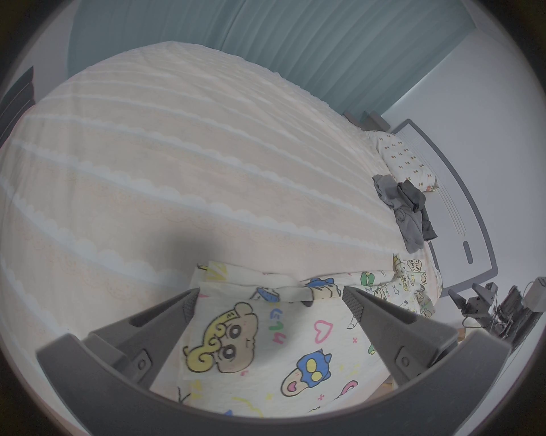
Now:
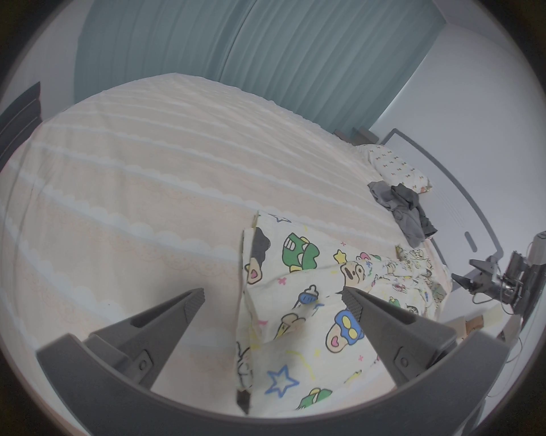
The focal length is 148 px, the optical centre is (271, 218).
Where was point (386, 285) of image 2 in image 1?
hidden
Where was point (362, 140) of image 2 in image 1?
[373, 126]
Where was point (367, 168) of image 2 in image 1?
[374, 157]
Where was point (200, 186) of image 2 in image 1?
[153, 185]
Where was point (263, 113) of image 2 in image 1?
[263, 85]
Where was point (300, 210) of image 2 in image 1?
[283, 215]
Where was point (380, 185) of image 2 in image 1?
[386, 179]
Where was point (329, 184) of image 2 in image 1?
[328, 177]
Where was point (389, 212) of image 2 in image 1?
[391, 211]
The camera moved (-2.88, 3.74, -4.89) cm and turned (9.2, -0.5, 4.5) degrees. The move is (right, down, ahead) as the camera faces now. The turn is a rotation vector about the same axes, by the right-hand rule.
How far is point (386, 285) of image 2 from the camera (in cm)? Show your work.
Match in image 1: hidden, so can't triangulate
Estimated depth ≈ 18.6 cm
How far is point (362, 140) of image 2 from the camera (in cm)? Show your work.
Match in image 1: (373, 126)
Lens distortion: too large to triangulate
Estimated depth ≈ 138.2 cm
